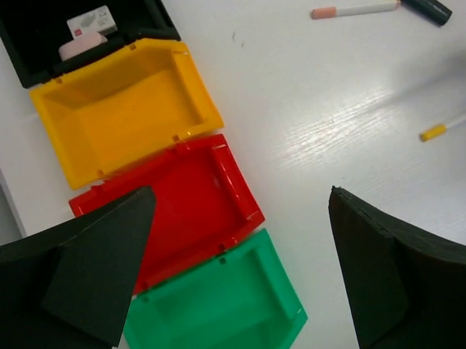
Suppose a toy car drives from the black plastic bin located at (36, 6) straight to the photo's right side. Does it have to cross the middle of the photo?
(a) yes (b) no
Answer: (a) yes
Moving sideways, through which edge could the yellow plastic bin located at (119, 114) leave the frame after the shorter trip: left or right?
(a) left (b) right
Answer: (a) left
